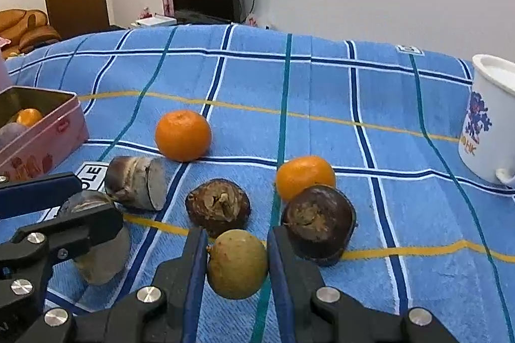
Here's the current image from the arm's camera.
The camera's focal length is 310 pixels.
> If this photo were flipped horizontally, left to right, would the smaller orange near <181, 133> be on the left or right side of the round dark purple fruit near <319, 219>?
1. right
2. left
1
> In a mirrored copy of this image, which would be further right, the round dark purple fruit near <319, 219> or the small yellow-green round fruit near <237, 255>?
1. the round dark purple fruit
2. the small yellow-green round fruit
2
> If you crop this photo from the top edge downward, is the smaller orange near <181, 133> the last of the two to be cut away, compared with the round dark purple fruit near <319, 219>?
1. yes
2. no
2
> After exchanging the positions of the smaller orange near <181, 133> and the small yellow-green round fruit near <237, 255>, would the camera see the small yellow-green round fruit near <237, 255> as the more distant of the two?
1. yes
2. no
1
